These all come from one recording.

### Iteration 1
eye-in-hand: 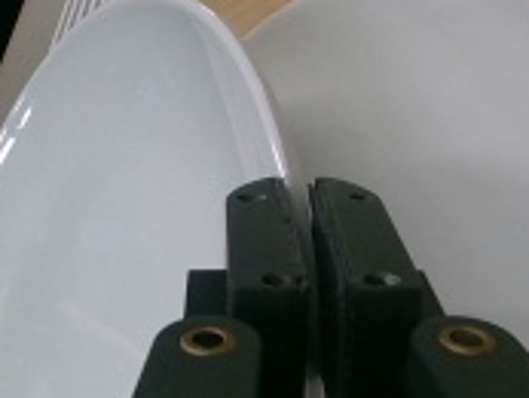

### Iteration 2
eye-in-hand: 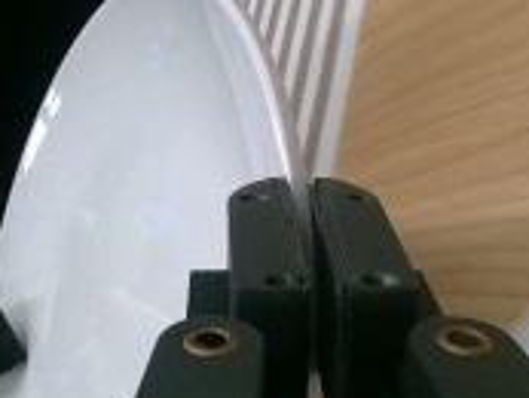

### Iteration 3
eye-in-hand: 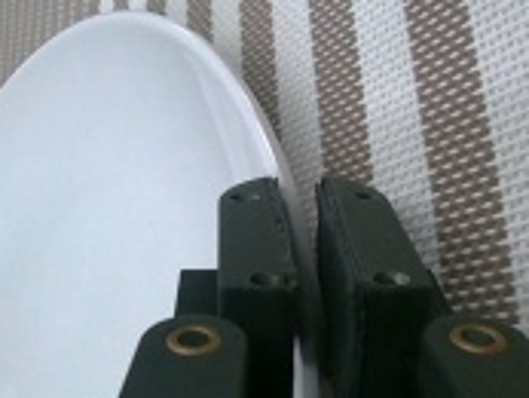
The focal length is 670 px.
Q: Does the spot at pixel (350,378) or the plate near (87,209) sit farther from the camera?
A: The plate near (87,209).
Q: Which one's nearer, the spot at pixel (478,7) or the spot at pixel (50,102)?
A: The spot at pixel (478,7).
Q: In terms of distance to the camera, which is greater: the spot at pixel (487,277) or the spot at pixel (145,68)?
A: The spot at pixel (145,68).
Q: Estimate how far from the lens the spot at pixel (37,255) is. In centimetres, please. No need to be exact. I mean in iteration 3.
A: Around 21 centimeters.
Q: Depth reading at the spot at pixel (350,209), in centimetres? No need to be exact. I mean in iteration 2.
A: Around 9 centimeters.
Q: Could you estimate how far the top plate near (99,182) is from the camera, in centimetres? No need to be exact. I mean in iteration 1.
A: Around 21 centimeters.
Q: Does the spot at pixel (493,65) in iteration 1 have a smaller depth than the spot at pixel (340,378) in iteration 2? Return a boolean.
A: False
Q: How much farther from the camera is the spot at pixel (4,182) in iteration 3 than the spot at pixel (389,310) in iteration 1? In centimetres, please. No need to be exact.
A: 15 centimeters.
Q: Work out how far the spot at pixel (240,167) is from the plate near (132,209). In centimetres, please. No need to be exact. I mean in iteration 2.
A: Around 6 centimeters.
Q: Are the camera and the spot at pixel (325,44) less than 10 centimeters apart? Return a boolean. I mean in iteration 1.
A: False
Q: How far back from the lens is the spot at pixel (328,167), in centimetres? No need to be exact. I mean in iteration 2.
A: Around 29 centimeters.
